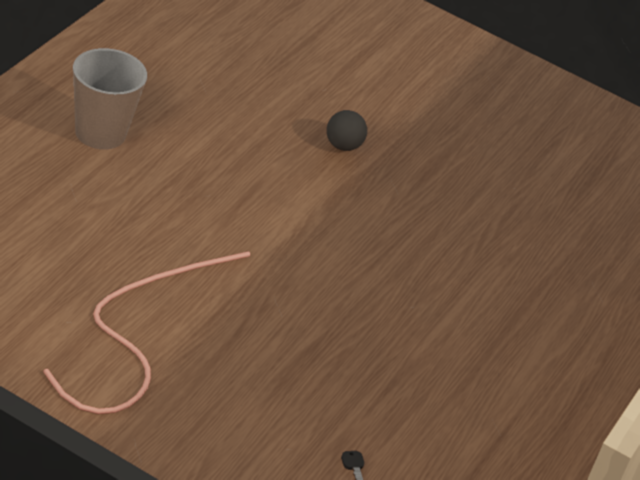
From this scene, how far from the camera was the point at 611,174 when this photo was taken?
2061 millimetres

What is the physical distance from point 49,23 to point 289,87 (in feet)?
4.780

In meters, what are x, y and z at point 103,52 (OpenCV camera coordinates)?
(-0.217, -0.188, 1.916)

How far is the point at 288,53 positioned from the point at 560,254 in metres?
0.392

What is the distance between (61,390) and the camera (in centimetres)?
166.6

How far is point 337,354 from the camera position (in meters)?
1.773

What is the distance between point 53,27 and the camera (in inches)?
134.79

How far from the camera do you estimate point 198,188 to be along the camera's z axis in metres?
1.910

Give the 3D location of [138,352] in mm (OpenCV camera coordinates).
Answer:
(-163, 101, 1719)

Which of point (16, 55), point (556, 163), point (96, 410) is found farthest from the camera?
point (16, 55)

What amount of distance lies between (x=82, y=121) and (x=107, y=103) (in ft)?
0.146

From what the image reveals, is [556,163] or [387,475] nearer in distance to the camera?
[387,475]

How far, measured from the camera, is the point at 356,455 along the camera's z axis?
1679 mm

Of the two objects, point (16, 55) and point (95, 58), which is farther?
point (16, 55)

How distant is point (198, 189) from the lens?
190.8 centimetres

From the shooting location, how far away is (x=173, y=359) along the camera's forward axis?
172.7 cm

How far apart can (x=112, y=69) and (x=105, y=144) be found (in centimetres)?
7.7

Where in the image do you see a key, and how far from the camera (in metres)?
[353, 462], 1.672 metres

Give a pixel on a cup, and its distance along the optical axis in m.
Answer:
(106, 96), 1.867 m
